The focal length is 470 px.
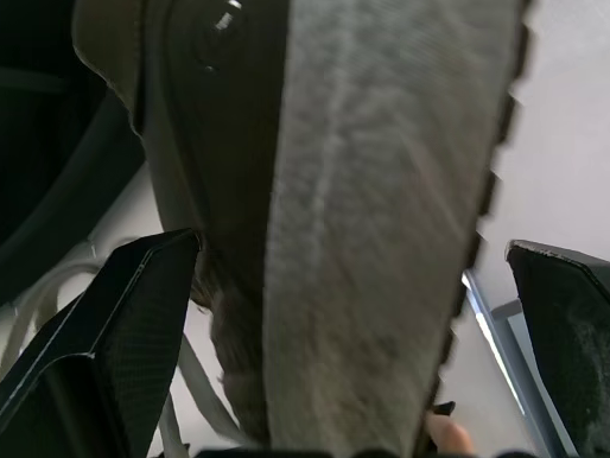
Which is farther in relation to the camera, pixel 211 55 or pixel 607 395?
pixel 211 55

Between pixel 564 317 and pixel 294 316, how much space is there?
49 mm

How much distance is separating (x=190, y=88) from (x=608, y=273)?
9.4cm

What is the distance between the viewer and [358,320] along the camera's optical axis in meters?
0.084

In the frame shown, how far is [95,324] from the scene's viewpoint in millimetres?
68

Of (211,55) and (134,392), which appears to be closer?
(134,392)

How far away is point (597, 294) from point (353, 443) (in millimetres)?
50

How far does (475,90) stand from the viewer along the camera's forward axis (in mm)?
67

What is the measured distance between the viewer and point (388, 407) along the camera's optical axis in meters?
0.085

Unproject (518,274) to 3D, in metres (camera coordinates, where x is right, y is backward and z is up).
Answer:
(0.046, -0.098, -0.010)

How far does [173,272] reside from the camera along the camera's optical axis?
0.090 meters

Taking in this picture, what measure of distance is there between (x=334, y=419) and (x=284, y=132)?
53 mm

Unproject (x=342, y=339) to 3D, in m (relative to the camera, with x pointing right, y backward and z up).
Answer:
(0.007, -0.084, -0.020)

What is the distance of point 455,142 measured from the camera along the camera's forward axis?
7.0cm

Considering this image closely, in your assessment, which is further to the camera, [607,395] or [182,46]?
[182,46]

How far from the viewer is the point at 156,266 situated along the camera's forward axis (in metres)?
0.084

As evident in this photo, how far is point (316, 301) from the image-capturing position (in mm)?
85

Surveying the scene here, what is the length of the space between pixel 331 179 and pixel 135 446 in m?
0.052

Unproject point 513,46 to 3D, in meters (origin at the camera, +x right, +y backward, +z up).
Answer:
(0.030, -0.065, 0.026)

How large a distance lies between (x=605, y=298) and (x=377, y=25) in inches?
2.21

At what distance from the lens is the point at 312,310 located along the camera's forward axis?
85mm
